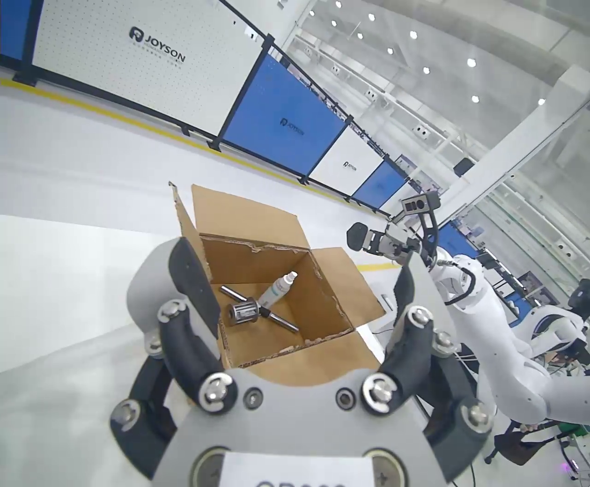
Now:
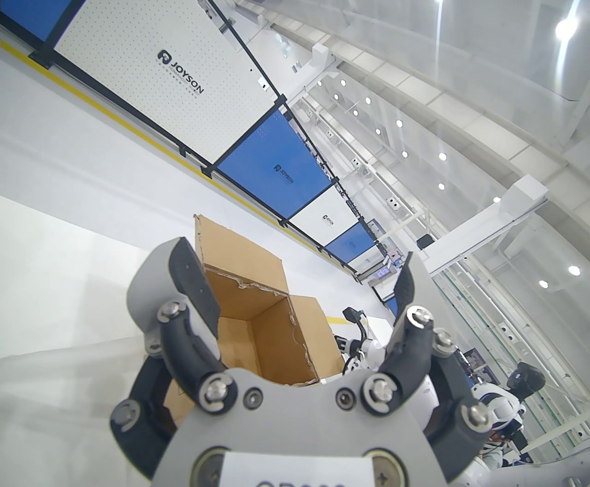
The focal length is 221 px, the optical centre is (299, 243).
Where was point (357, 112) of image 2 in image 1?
[362, 34]
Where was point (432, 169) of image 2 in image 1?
[461, 80]
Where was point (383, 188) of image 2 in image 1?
[407, 116]
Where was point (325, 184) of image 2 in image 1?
[339, 127]
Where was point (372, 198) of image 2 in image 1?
[396, 131]
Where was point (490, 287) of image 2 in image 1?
[543, 204]
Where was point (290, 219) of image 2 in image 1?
[310, 175]
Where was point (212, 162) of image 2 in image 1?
[216, 134]
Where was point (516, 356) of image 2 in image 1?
[576, 273]
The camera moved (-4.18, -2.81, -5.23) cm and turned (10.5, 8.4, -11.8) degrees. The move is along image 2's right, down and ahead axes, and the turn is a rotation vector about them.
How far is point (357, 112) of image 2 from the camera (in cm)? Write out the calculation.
In image 1: (362, 34)
Lens distortion: too large to triangulate
Depth ~ 948.5 cm
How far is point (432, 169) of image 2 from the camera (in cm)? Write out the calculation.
In image 1: (461, 80)
Lens distortion: too large to triangulate
Depth ~ 857.6 cm
